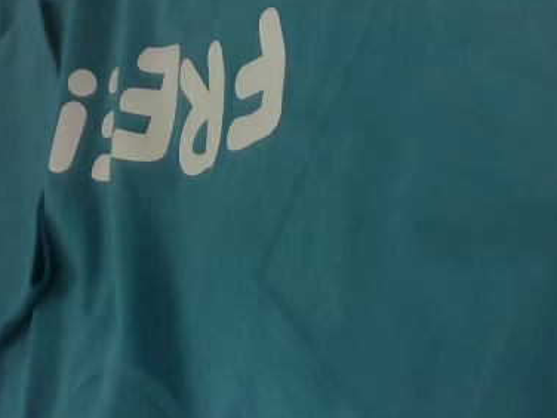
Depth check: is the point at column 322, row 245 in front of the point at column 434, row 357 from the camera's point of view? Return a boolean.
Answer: False
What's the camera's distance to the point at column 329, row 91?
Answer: 0.292 metres
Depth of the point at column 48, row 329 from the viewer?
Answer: 0.427 metres
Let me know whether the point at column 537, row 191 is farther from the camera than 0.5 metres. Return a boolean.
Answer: False
